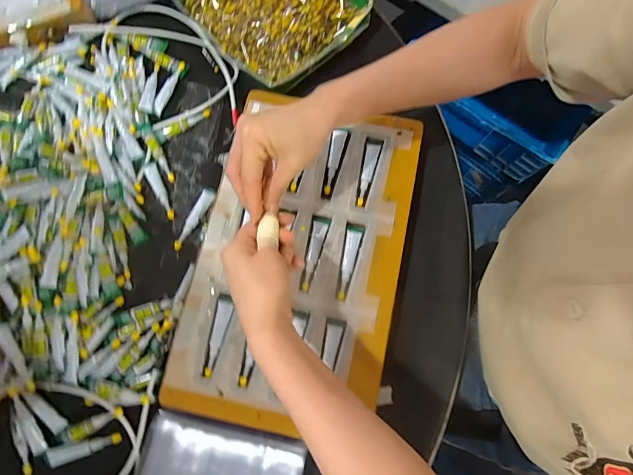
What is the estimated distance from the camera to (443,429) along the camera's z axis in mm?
412

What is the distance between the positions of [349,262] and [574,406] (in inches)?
9.61

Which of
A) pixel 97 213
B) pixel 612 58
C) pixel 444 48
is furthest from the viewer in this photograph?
pixel 97 213

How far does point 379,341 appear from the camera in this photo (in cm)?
39.6

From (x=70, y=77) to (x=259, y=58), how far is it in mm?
258

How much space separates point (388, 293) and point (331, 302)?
2.52 inches

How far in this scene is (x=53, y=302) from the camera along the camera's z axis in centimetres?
41.7

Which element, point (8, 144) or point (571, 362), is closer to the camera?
point (571, 362)

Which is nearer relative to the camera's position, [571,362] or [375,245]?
[571,362]

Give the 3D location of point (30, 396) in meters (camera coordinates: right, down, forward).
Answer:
(-0.317, 0.177, 0.404)

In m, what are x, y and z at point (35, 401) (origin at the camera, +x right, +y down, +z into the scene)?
(-0.312, 0.182, 0.405)

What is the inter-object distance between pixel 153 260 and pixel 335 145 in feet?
0.868

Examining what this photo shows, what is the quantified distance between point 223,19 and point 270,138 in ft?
0.964

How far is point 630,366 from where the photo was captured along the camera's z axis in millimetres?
180

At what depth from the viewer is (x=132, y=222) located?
45.5cm

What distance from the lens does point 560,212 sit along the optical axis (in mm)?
281

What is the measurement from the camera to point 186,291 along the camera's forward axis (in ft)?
1.371

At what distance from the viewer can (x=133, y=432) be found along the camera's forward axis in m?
0.402

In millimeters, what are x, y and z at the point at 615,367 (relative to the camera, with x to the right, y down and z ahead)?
(152, 66, 186)

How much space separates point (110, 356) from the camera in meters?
0.420

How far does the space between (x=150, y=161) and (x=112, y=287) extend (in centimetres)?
16.6

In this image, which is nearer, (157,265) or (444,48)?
(444,48)

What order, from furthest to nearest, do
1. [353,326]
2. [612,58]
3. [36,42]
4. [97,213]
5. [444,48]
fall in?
1. [36,42]
2. [97,213]
3. [353,326]
4. [444,48]
5. [612,58]
